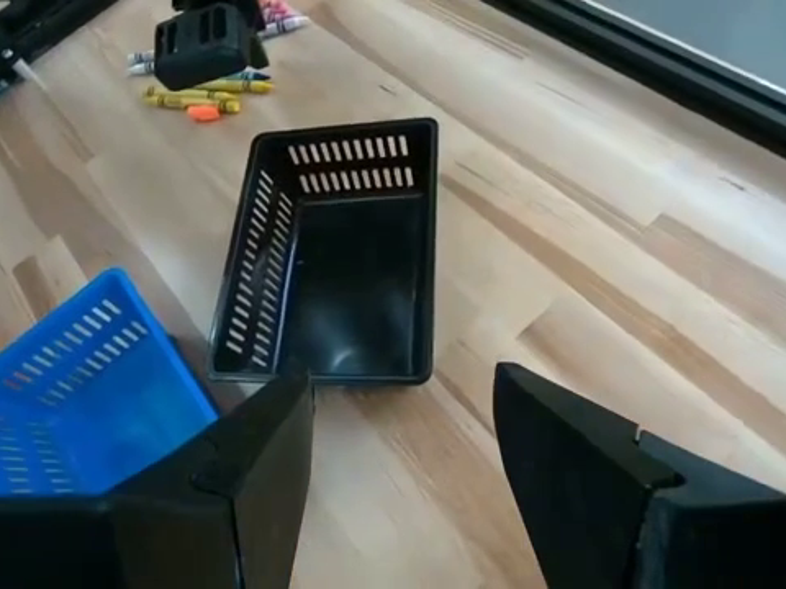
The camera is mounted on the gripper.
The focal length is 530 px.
Which is closer to the robot gripper's fingertips: the blue basket near (x=85, y=401), or the yellow crayon near (x=254, y=87)?
[A] the blue basket
[B] the yellow crayon
[A] the blue basket

Using the yellow crayon near (x=254, y=87) as the anchor, which vertical direction in the image is the black basket near (x=326, y=295)? Choose up or down.
[A] up
[B] down
[B] down

Going by the photo, to move the black basket near (x=326, y=295) to where the blue basket near (x=85, y=401) is, would you go right or left?
[A] right
[B] left
[B] left

i'm wondering: would 10 centimeters forward take the fingertips past the black basket near (x=326, y=295)?
[A] Yes
[B] No
[B] No

